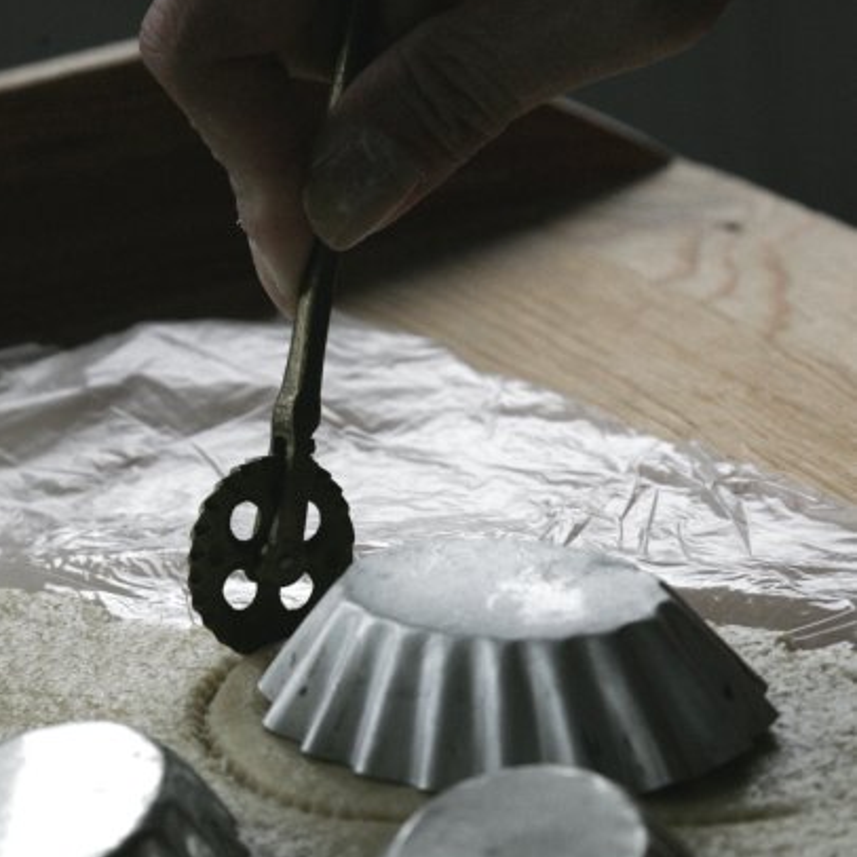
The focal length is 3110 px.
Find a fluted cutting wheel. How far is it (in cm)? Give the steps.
Location: (245, 545)
Edges: (220, 640), (311, 461)
Size in pixels = sqrt((311 - 220)**2 + (640 - 461)**2) = 201 px
True size ~ 3.1 cm
Depth = focal length * true size / size in pixels = 3110 * 3.1 / 201 = 48.0 cm
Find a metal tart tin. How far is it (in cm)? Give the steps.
Location: (509, 668)
Edges: (277, 659), (763, 684)
Size in pixels = sqrt((763 - 277)**2 + (684 - 659)**2) = 487 px
True size ~ 6.8 cm
Depth = focal length * true size / size in pixels = 3110 * 6.8 / 487 = 43.4 cm
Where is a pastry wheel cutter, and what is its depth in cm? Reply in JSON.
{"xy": [290, 490], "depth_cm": 47.6}
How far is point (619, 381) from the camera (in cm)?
59.3
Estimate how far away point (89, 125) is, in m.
0.637
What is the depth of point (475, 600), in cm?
44.0
